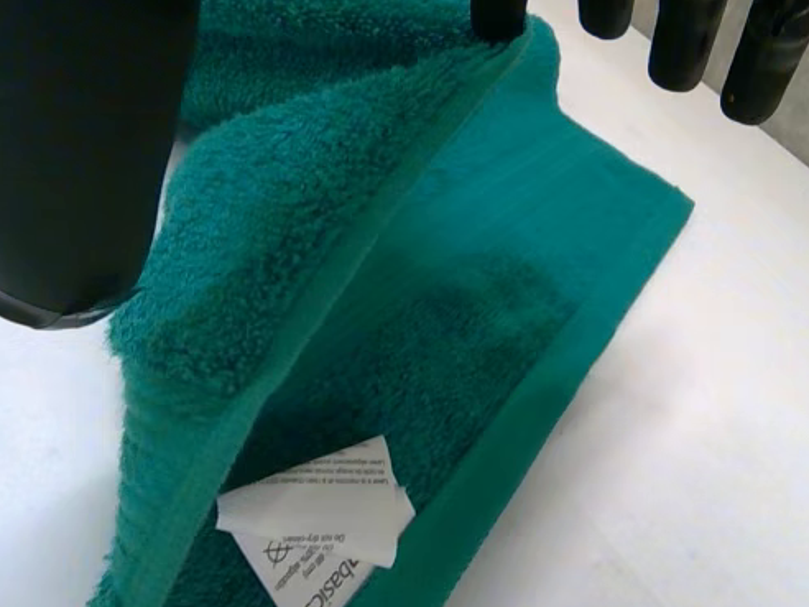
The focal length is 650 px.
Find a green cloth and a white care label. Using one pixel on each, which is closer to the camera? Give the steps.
Green cloth: at (402, 252), depth ≈ 26.3 cm
White care label: at (313, 527), depth ≈ 16.9 cm
Depths: 16.9 < 26.3
Closer: white care label
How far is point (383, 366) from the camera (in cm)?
22.0
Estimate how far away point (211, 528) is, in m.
0.159
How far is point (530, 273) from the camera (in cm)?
29.0
